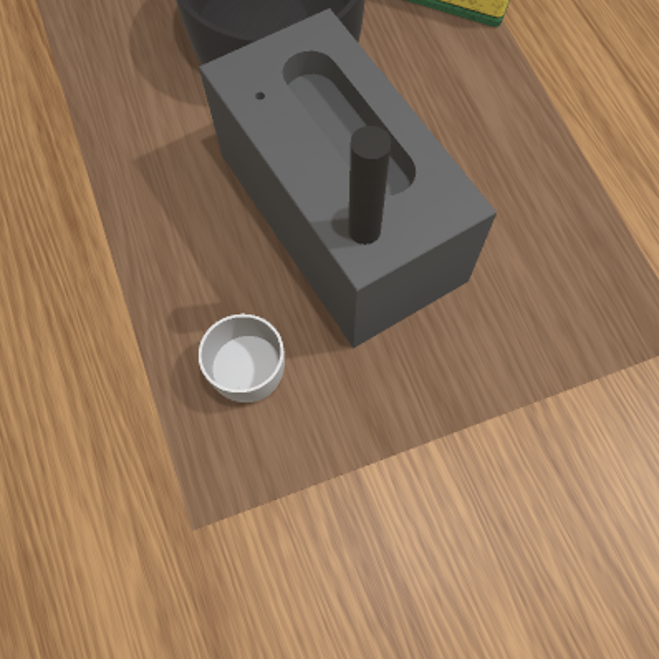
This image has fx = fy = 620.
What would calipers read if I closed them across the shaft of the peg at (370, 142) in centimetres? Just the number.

1.4

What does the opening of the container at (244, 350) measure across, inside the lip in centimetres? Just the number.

3.6

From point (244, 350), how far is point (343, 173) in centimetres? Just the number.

9.7

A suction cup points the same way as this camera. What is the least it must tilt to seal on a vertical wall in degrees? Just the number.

66

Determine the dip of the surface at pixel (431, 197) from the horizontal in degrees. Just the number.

0

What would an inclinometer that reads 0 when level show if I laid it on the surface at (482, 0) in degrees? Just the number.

89

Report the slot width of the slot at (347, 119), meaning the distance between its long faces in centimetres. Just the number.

2.6

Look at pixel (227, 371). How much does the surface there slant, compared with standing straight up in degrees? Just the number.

90

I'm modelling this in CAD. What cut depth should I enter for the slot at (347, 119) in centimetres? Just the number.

1.4

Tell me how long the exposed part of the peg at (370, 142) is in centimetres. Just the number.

5.4

